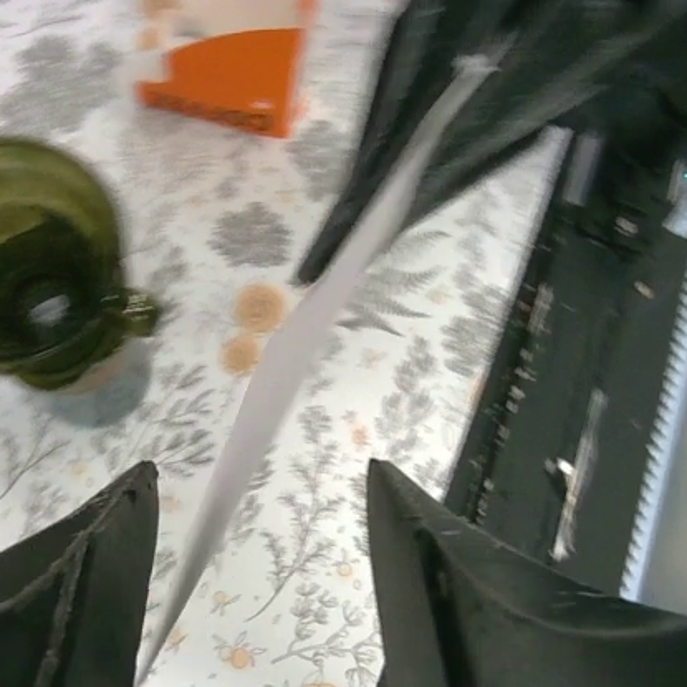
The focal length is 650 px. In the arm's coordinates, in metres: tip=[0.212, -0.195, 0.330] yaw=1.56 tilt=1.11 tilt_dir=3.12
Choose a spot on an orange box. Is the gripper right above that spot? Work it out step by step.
Orange box: at (219, 55)
Going straight down, the gripper lands at: (255, 528)
Error right in the image ≈ -0.024 m
Error up in the image ≈ 0.310 m
Image right, in the arm's axes = (cos(yaw), sin(yaw)) = (cos(1.56), sin(1.56)) = (0.011, 1.000)
Image up, in the arm's axes = (-sin(yaw), cos(yaw)) = (-1.000, 0.011)
Move = error right * image right + error up * image up = -0.024 * (0.011, 1.000) + 0.310 * (-1.000, 0.011) = (-0.310, -0.021) m
Target = tip + move = (0.212, -0.195) + (-0.310, -0.021) = (-0.098, -0.216) m
Length of the move = sqrt((-0.310)^2 + (-0.021)^2) = 0.311 m
Lined up (within 0.02 m)? 0.311 >= 0.02, so no
